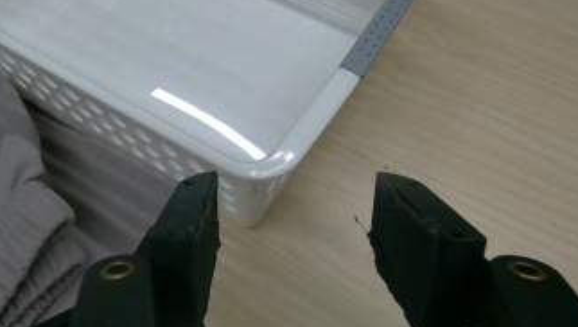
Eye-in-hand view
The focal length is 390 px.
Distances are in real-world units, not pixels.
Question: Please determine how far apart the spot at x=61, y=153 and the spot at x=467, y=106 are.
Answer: 257 mm

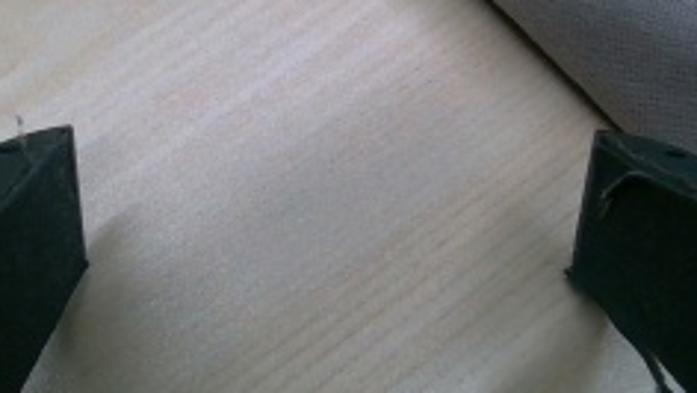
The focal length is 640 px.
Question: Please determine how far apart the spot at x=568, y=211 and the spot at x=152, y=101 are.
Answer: 74 mm

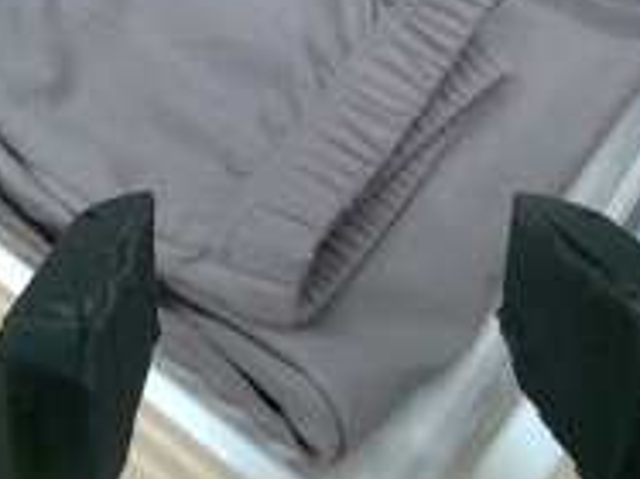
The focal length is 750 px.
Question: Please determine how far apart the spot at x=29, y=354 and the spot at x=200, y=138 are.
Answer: 166 mm

